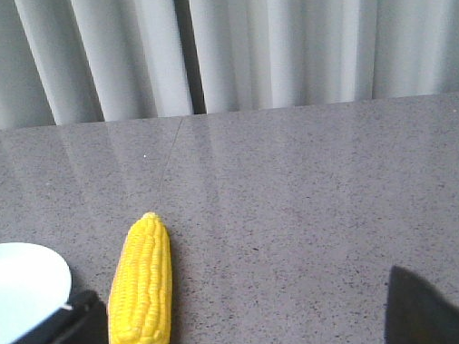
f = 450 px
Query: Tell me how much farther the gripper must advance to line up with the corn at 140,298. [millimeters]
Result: Around 194mm.
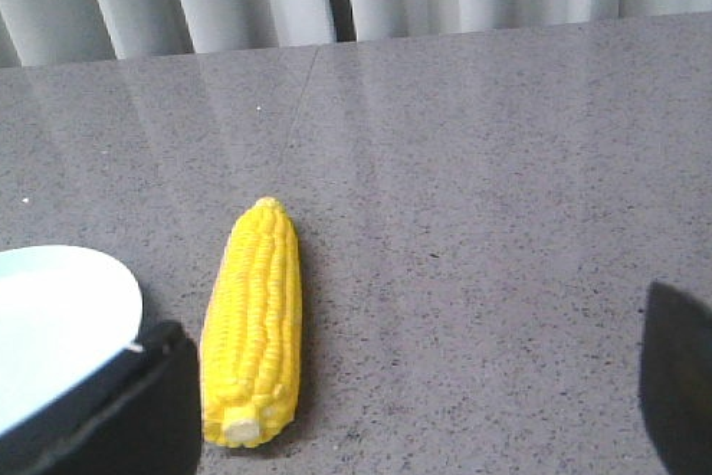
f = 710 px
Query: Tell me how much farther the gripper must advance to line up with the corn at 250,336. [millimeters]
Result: Around 193mm.
